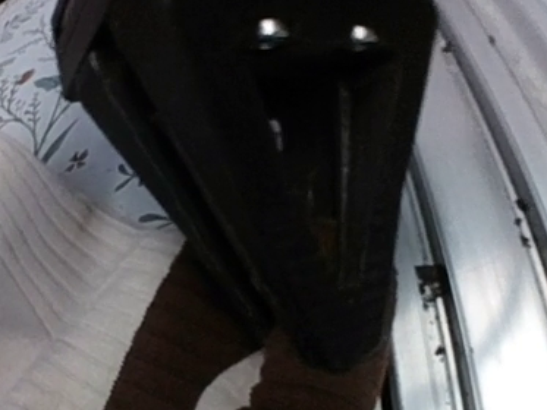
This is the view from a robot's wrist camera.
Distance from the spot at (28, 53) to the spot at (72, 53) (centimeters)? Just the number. 19.5
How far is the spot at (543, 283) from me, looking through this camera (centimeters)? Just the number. 11.2
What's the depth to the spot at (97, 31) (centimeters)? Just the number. 8.9
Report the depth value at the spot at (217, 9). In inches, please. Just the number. 2.8
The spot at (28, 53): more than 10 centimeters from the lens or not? yes
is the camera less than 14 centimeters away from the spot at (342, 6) yes
